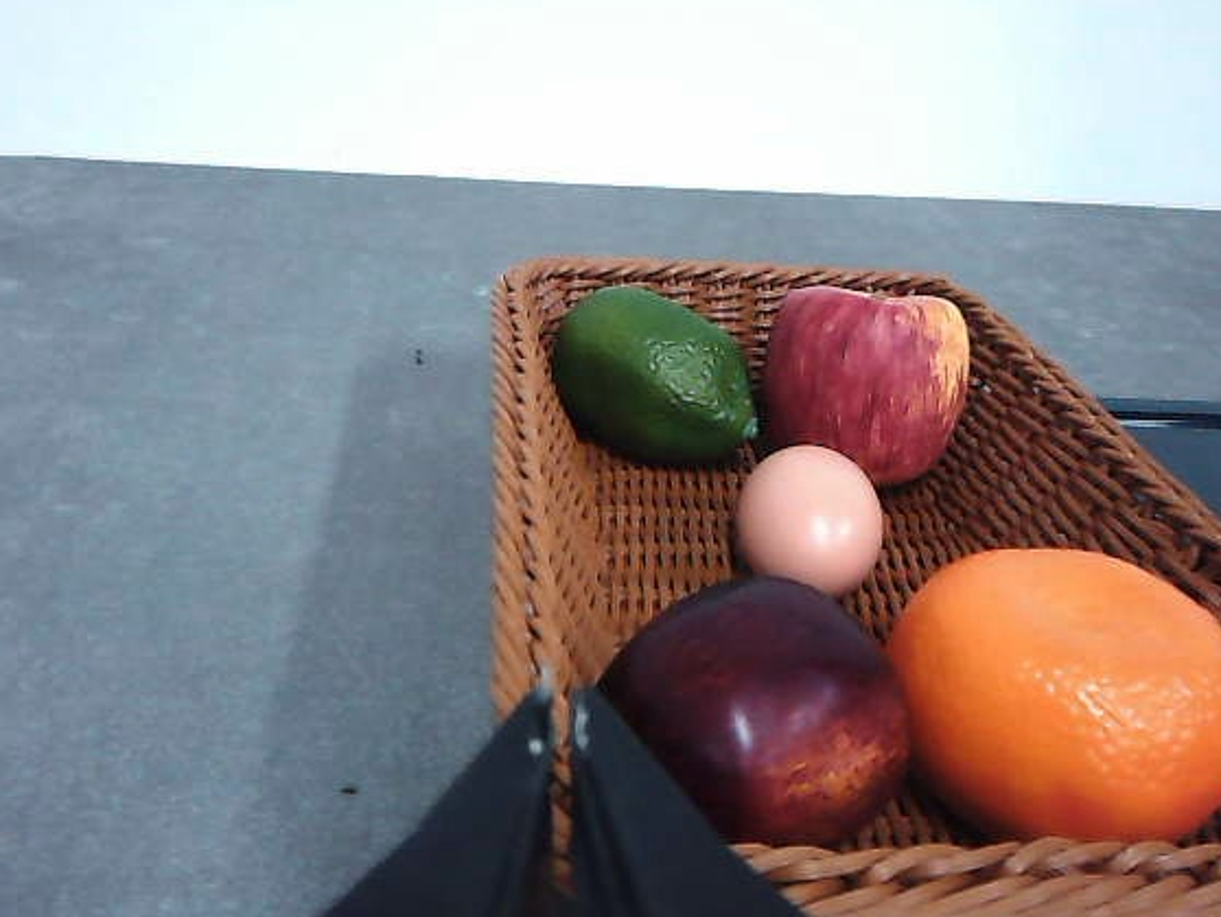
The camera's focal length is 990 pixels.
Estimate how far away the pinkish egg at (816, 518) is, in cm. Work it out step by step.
Physical span ≈ 4.5 cm
Edges: (738, 495), (883, 538)
Span in pixels = √((883 - 738)² + (538 - 495)²) = 151 px
Depth = focal length · physical span / span in pixels = 990 · 4.5 / 151 = 29.5 cm
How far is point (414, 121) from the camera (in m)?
0.673
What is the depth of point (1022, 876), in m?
0.171
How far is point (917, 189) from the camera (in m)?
0.732
